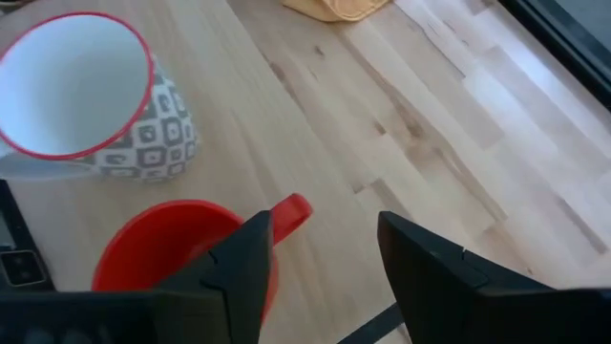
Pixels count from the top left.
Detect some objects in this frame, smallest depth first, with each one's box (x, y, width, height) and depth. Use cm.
white patterned mug: [0, 12, 199, 170], 17.2 cm
red mug: [92, 194, 220, 124], 18.3 cm
black flat panel: [499, 0, 112, 109], 43.3 cm

